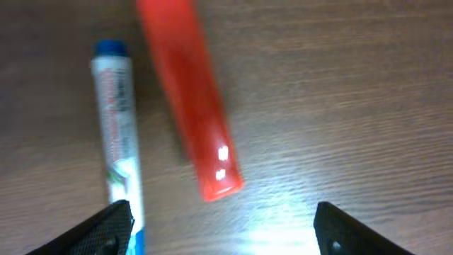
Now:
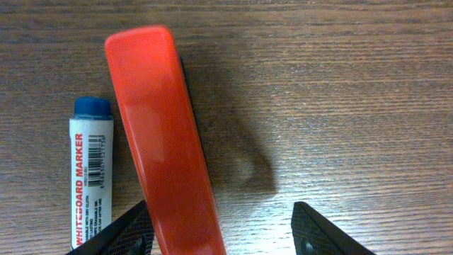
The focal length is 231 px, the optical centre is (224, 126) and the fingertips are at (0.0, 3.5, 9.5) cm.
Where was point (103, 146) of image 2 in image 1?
[127, 79]
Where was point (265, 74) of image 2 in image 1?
[248, 17]
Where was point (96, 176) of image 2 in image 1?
[124, 103]
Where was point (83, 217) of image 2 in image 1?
[119, 136]
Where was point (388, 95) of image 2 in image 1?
[342, 31]
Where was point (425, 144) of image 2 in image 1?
[369, 68]
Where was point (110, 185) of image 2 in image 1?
[134, 109]
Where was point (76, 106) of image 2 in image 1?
[100, 47]
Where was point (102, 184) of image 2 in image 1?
[129, 110]
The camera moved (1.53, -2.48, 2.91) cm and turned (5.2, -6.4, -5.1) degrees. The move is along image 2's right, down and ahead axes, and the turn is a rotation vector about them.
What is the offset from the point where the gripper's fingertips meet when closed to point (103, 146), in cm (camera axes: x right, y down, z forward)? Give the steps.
Same point in image 1: (127, 79)
Lens distortion: small
With the camera's turn undone = (127, 79) rotated by (-5.2, 6.4, 5.1) degrees = (161, 95)
Parallax in x = 161 − 103 = 58 px
Pixels from centre = 161 − 224 = -63 px
Depth = (focal length × move right − pixels from centre × move ahead) ÷ parallax = (231 × 1.53 − (-63) × 2.91) ÷ 58 = (353.43 − (-183.33)) ÷ 58 = 536.76 ÷ 58 = 9.3 cm
Right of the camera = (x − centre x) × depth ÷ focal length = (103 − 224) × 9.3 ÷ 231 = -4.9 cm
Down from the camera = (y − centre y) × depth ÷ focal length = (146 − 126) × 9.3 ÷ 231 = 0.8 cm
Offset = (right, down, depth) − fingertips = (-4.9, 0.8, 9.3) − (0.0, 3.5, 9.5) = (-4.9, -2.7, -0.2) cm
Between the fingers? no
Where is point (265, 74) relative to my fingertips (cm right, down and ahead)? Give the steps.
Same point in image 1: (248, 17)
Lens distortion: small
With the camera's turn undone = (248, 17) rotated by (-5.2, 6.4, 5.1) degrees = (282, 43)
Parallax in y = 43 − 74 = -31 px
Pixels from centre = 43 − 126 = -83 px
Depth = (focal length × move down − pixels from centre × move ahead) ÷ parallax = (231 × (-2.48) − (-83) × 2.91) ÷ (-31) = (-572.88 − (-241.53)) ÷ (-31) = -331.35 ÷ (-31) = 10.7 cm
Right of the camera = (x − centre x) × depth ÷ focal length = (265 − 224) × 10.7 ÷ 231 = 1.9 cm
Down from the camera = (y − centre y) × depth ÷ focal length = (74 − 126) × 10.7 ÷ 231 = -2.4 cm
Offset = (right, down, depth) − fingertips = (1.9, -2.4, 10.7) − (0.0, 3.5, 9.5) = (1.9, -5.9, 1.2) cm
Between the fingers? no
